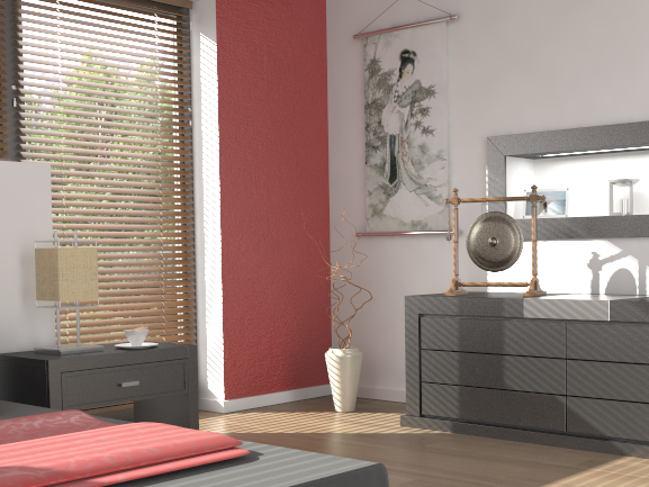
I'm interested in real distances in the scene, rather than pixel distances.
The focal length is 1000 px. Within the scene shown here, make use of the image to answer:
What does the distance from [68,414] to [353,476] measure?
104cm

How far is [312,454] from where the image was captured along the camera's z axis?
2464mm

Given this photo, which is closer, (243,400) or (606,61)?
(606,61)

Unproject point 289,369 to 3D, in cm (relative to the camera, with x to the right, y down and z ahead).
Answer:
(-19, 69, 545)

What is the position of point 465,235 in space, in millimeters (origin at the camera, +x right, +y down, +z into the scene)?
(714, -40, 5035)

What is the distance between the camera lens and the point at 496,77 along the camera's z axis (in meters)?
4.90

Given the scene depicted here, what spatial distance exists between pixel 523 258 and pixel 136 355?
6.24 feet

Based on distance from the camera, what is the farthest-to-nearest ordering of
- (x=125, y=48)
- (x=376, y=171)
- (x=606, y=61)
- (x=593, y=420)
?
(x=376, y=171) > (x=125, y=48) > (x=606, y=61) > (x=593, y=420)

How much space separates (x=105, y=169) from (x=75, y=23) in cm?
68

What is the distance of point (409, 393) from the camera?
4568 mm

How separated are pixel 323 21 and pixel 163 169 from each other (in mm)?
1314

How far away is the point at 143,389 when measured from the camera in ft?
13.5

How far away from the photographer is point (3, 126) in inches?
178

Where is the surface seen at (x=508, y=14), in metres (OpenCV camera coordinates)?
(0.90, -1.11, 4.85)

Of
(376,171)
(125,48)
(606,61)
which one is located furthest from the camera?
(376,171)

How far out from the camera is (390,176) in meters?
5.36

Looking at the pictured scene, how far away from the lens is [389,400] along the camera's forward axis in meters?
5.37

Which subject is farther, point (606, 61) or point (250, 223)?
point (250, 223)

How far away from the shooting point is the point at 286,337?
543 centimetres

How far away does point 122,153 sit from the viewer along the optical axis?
4930 millimetres

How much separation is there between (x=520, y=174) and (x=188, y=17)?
189cm

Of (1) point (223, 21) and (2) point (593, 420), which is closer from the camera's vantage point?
(2) point (593, 420)

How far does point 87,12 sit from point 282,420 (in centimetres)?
215
